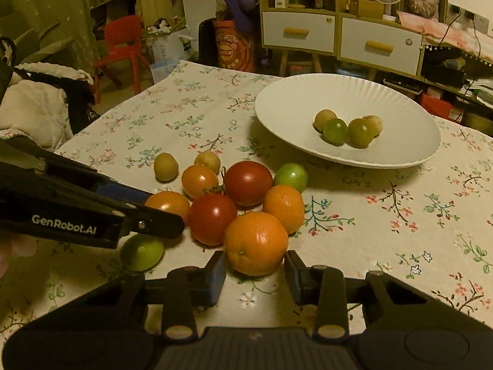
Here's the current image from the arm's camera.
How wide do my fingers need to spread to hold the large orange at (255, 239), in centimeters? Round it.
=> Around 4 centimeters across.
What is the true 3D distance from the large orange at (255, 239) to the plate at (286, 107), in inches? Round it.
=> My estimate is 8 inches.
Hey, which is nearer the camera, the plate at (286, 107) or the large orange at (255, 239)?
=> Closer: the large orange
